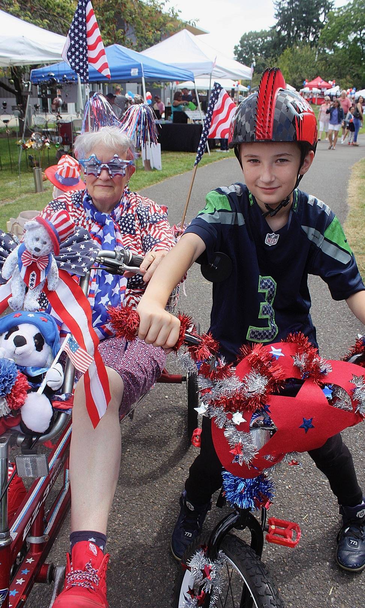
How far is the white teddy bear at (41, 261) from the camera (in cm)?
156.2
